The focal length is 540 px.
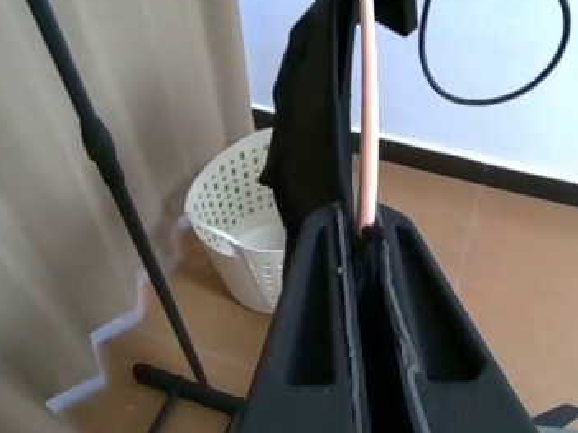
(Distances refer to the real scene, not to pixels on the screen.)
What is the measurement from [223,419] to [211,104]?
2.744ft

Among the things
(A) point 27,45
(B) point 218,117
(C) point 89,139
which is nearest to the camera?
(C) point 89,139

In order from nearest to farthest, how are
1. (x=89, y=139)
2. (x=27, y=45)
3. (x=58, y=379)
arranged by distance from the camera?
(x=89, y=139), (x=27, y=45), (x=58, y=379)

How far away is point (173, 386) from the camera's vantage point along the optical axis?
124.7cm

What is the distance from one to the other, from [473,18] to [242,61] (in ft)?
2.051

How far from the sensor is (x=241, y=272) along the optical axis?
124.1cm

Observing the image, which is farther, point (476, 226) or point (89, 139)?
point (476, 226)

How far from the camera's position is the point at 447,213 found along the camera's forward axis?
165.9 cm

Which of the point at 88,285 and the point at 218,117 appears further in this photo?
the point at 218,117

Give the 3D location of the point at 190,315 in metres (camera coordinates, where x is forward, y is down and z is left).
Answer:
(1.413, 0.262, 0.259)

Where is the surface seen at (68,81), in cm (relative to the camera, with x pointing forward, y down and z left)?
(56.0, -13.7, 22.3)

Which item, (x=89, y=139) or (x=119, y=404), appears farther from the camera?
(x=119, y=404)

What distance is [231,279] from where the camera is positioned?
1.293 m

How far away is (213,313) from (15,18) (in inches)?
33.11

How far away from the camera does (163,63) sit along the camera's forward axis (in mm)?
1215

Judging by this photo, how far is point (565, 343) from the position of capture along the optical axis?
1.313m

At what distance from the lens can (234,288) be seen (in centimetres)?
134.1

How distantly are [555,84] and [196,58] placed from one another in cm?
94.4

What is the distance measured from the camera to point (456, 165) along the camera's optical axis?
171.0 centimetres

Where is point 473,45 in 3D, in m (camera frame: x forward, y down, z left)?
(1.395, -0.451, -0.488)

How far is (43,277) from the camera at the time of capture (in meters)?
1.006

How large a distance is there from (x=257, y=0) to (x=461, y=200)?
86.1 cm

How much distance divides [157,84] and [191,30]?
0.631 ft
